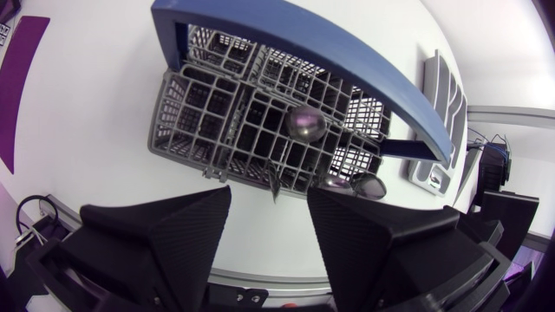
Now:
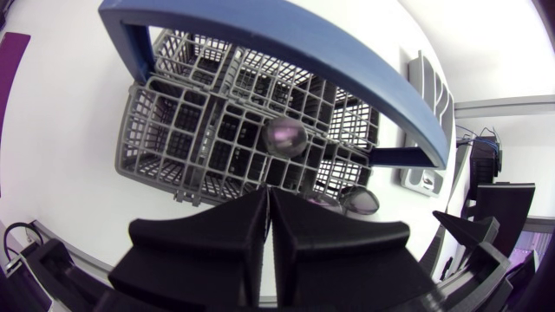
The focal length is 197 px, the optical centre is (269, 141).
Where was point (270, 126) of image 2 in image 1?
[293, 114]
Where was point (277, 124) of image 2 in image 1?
[299, 112]
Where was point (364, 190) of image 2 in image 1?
[374, 177]
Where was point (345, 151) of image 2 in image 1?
[358, 139]
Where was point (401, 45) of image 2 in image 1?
[419, 42]
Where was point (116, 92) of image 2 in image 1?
[142, 73]
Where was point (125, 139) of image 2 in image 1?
[158, 121]
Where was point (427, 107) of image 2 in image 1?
[428, 106]
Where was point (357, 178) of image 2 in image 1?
[368, 166]
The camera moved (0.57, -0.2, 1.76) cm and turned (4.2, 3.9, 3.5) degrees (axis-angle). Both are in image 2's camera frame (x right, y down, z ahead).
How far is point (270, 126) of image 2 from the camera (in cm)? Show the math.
Same point in image 1: (293, 114)
Lens distortion: small
Corrected for the turn = (293, 114) rotated by (-4.2, -3.9, -3.5) degrees = (278, 128)
Shift in x = 278 - 270 = 8 px, too small to triangulate
Depth by eye: about 13.7 cm
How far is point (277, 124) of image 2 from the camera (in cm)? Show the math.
Same point in image 1: (299, 112)
Lens distortion: small
Corrected for the turn = (299, 112) rotated by (-4.2, -3.9, -3.5) degrees = (284, 125)
Shift in x = 284 - 277 = 7 px, too small to triangulate
Depth by eye: about 13.6 cm
